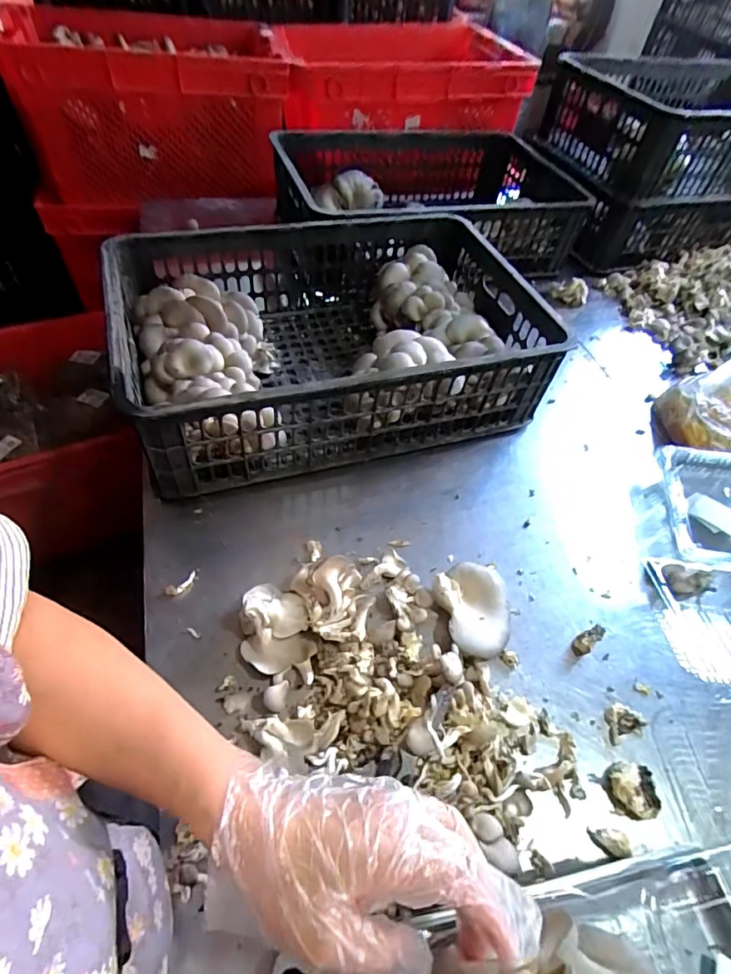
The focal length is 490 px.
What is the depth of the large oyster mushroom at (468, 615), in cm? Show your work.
Edges: (470, 562), (470, 657)
Real span ≈ 11.2 cm
Apparent span = 657 - 562 = 95 px
Depth = focal length * real span / apparent span = 490 * 11.2 / 95 = 57.8 cm
